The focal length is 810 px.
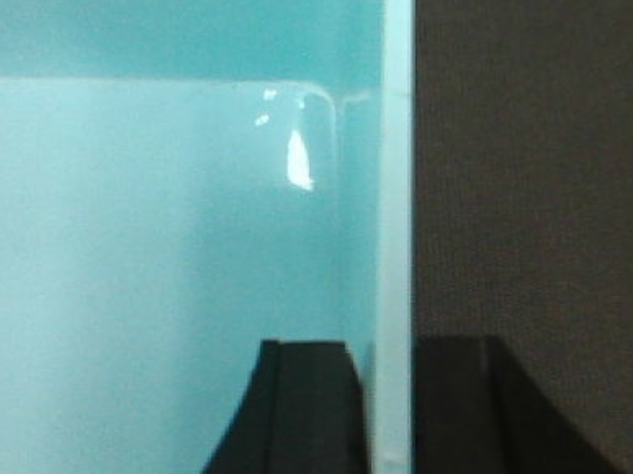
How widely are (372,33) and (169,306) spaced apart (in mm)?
94

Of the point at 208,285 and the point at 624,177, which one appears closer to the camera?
the point at 208,285

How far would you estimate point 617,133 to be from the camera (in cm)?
33.6

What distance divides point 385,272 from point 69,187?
139 mm

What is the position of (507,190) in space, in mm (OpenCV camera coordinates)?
(79, -19, 330)

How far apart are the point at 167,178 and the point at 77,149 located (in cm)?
2.6

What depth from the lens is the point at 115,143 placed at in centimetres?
22.5

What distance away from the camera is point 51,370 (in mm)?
211

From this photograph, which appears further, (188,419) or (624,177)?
(624,177)

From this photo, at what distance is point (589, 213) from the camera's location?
12.75 inches

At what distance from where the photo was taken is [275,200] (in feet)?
0.728

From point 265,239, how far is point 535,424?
5.27 inches

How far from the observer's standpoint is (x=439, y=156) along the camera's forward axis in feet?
1.110

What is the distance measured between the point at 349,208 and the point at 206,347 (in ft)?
0.169

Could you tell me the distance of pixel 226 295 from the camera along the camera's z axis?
21.5cm

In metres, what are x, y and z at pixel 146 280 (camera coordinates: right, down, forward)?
(-0.044, 0.011, 0.215)

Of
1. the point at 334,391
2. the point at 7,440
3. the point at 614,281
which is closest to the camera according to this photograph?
the point at 334,391

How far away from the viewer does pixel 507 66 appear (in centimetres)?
35.1

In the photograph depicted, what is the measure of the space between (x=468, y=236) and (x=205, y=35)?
151mm

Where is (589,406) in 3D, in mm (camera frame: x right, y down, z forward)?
(100, 62, 298)

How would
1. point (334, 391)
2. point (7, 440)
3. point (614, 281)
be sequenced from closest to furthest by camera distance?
point (334, 391) → point (7, 440) → point (614, 281)

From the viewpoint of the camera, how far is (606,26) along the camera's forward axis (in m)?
0.356

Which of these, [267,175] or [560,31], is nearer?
[267,175]
